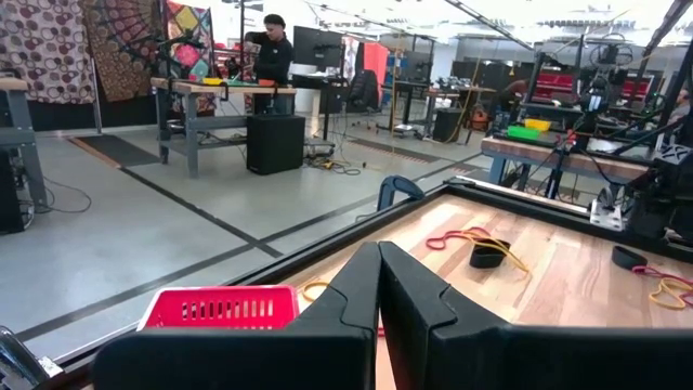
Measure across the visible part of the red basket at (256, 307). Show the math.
Physical span: about 11.1 cm
Edges: (148, 308), (297, 307)
Apparent span = sqrt((297 - 148)^2 + (308 - 307)^2) = 149 px
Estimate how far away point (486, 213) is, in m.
0.70
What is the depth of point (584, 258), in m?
0.55
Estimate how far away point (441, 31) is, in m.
4.93
